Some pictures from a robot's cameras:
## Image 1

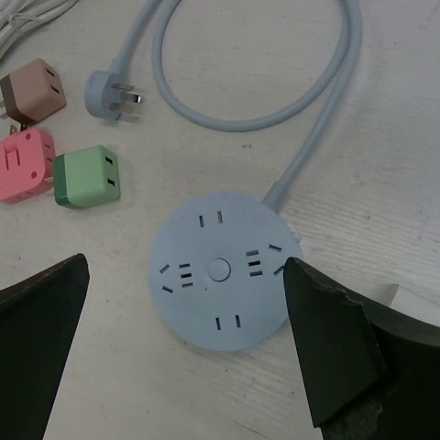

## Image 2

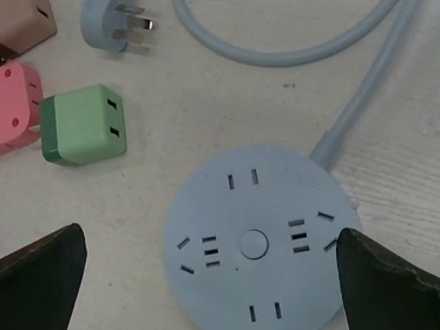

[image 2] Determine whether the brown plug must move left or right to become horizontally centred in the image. right
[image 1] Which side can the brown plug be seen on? left
